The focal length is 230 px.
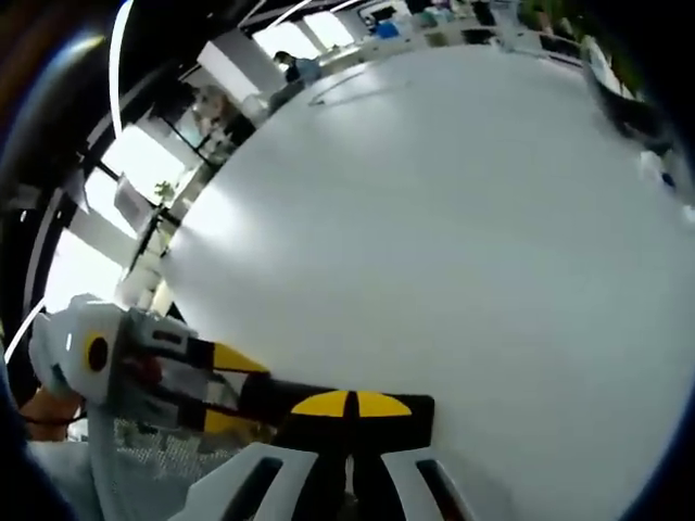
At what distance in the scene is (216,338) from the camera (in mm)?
240

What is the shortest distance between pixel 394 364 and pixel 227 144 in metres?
2.659

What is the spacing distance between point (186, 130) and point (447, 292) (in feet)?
7.511

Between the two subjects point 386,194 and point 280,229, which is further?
point 280,229

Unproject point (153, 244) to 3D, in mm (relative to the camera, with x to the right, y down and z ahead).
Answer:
(-2429, -434, 2048)

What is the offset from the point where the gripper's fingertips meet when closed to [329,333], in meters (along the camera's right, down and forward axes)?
(-0.027, -0.015, 0.041)

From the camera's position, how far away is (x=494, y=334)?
0.371 ft

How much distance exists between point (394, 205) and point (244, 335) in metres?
0.195

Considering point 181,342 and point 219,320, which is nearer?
point 181,342

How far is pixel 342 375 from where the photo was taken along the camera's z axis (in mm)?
148

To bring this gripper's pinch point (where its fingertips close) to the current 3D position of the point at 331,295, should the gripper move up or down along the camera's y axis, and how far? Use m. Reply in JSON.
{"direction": "up", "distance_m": 0.042}

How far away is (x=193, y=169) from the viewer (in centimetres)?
202.7

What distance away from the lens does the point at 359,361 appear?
0.147 metres

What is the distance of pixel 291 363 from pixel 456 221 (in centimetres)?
17.1

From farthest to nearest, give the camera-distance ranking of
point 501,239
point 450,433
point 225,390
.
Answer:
point 225,390, point 501,239, point 450,433

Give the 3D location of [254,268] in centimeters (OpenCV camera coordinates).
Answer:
(-11.4, -1.3, 25.9)

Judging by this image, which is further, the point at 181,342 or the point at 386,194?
the point at 386,194

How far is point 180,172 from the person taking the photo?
2.348 m

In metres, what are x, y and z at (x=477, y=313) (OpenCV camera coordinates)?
(0.078, 0.020, 0.124)

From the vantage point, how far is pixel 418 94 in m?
0.293

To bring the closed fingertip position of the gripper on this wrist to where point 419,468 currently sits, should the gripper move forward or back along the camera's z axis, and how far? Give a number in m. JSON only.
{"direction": "back", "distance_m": 0.079}

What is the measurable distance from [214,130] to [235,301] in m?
2.108

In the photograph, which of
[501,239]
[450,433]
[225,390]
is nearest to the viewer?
[450,433]

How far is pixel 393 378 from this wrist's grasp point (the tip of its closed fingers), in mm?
17

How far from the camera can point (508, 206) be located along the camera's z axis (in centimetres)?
14.1

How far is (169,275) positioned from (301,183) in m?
0.468

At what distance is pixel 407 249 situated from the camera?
17.0 centimetres
